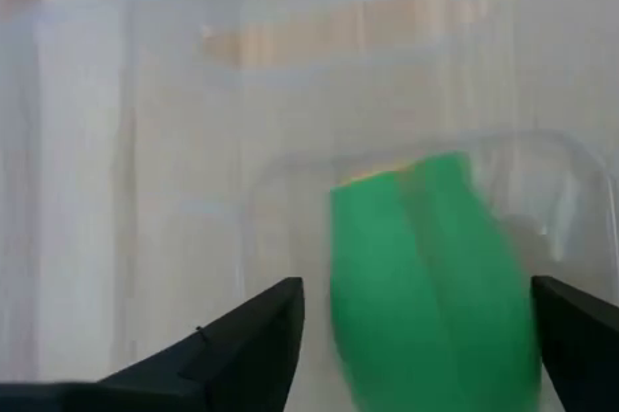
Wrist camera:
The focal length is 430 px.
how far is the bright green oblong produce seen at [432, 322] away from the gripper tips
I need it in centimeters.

1.2 cm

